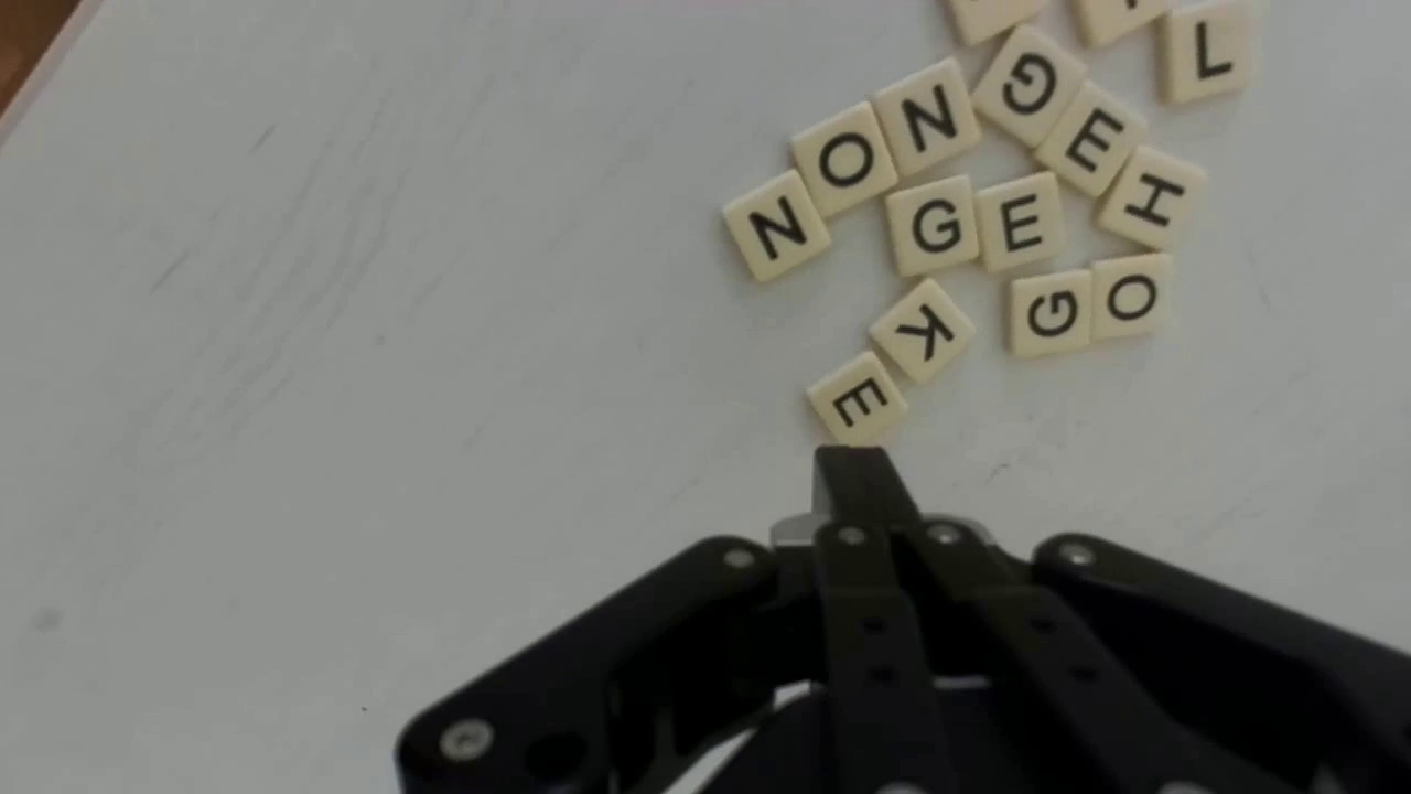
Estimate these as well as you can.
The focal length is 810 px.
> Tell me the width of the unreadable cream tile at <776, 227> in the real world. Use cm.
around 1.9 centimeters
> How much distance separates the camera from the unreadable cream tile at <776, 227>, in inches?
around 7.0 inches
